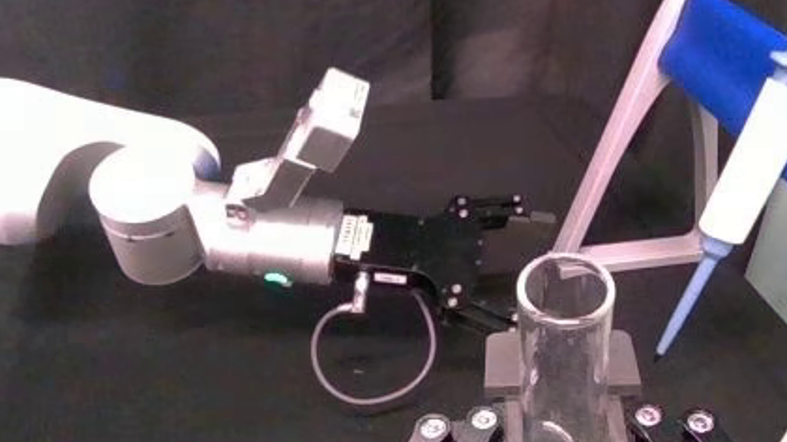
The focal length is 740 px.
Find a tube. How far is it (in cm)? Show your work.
Position in the image: (564, 334)
Edges: (521, 379), (608, 379)
Size in pixels = 608 - 521 = 87 px
Physical size ≈ 1.6 cm
Depth = focal length · physical size / size in pixels = 740 · 1.6 / 87 = 13.6 cm
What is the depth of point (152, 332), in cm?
54.9
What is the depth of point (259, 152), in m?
0.789
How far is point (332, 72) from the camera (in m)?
0.391
